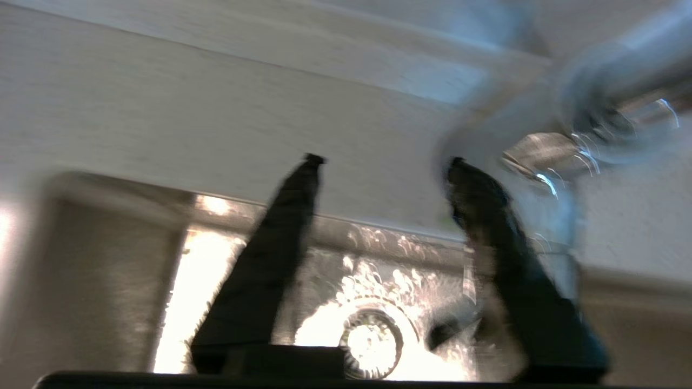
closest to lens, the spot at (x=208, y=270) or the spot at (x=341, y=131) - The spot at (x=341, y=131)
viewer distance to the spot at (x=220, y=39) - 20.2 cm
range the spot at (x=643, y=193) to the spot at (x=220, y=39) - 29.1 cm
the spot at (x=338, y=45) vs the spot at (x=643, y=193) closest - The spot at (x=338, y=45)
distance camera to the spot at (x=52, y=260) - 22.3 cm
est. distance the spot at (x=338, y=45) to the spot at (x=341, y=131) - 5.0 cm
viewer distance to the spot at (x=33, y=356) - 22.6 cm
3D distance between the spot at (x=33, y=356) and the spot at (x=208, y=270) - 19.9 cm
